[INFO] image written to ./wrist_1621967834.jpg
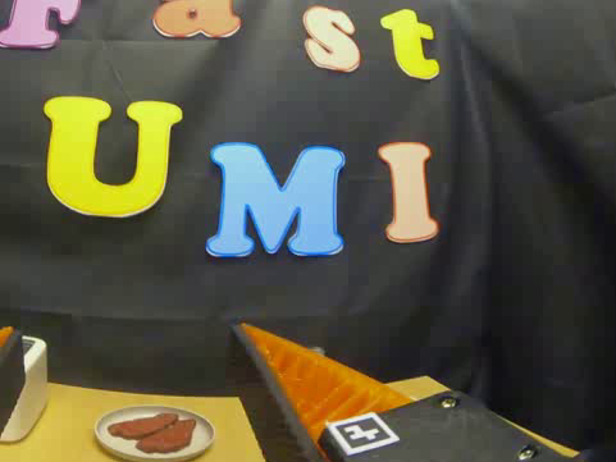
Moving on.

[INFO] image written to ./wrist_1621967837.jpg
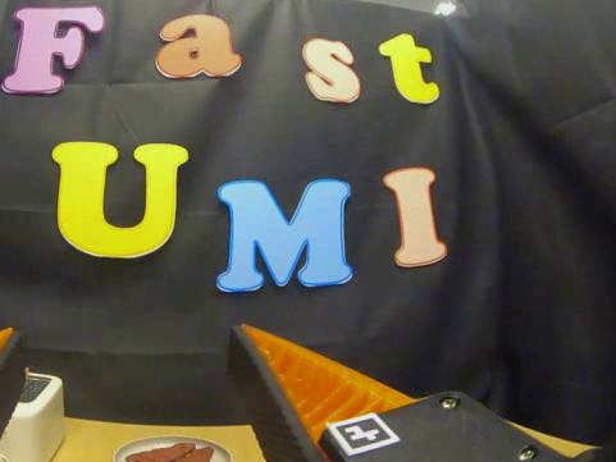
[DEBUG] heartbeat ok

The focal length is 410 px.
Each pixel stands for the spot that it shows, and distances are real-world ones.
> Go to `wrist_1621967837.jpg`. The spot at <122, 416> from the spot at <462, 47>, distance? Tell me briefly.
Straight-line distance, the spot at <122, 416> to the spot at <462, 47>: 158.3cm.
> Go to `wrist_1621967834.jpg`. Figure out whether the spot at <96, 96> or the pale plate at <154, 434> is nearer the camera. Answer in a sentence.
Out of the pale plate at <154, 434> and the spot at <96, 96>, closest to the camera is the pale plate at <154, 434>.
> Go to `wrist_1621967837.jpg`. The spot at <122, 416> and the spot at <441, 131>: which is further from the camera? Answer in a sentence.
Between the spot at <441, 131> and the spot at <122, 416>, the one that lies farther from the camera is the spot at <441, 131>.
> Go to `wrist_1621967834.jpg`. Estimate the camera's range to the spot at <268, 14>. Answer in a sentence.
The depth of the spot at <268, 14> is 97.1cm.
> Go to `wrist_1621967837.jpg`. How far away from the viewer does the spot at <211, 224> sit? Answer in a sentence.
The spot at <211, 224> is at a depth of 90.3cm.
